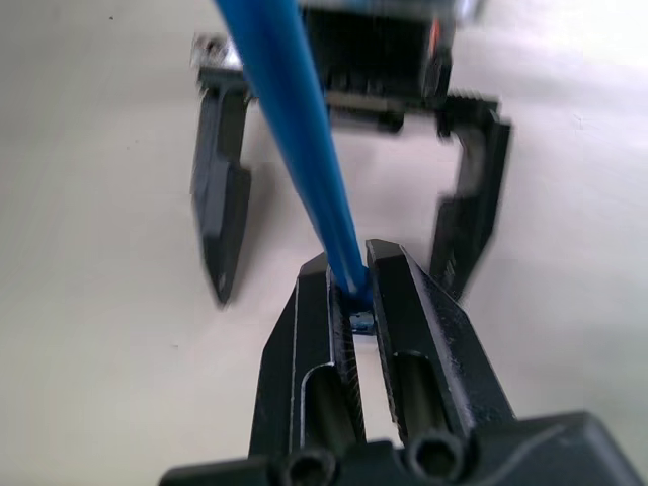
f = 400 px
Depth-wise, point x=377, y=118 exceeds point x=360, y=317 by five centimetres.
The estimated depth of point x=587, y=336 from the camera is fourteen centimetres.
Checking point x=552, y=41 against point x=418, y=56, the farther from the camera turns out to be point x=552, y=41.
